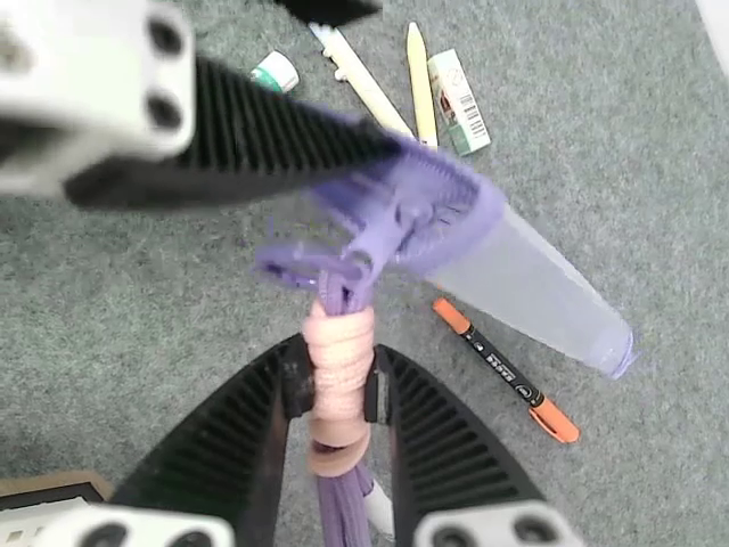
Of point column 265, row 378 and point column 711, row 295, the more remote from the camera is point column 711, row 295.
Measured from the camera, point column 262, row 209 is 28 centimetres away.
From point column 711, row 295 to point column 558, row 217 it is 15 centimetres.
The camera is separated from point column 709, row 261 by 40 centimetres.
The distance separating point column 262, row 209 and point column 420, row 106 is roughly 11 centimetres.
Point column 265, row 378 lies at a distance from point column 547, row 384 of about 28 centimetres.
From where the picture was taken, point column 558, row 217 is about 35 centimetres away.
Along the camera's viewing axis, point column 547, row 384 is 35 centimetres out.
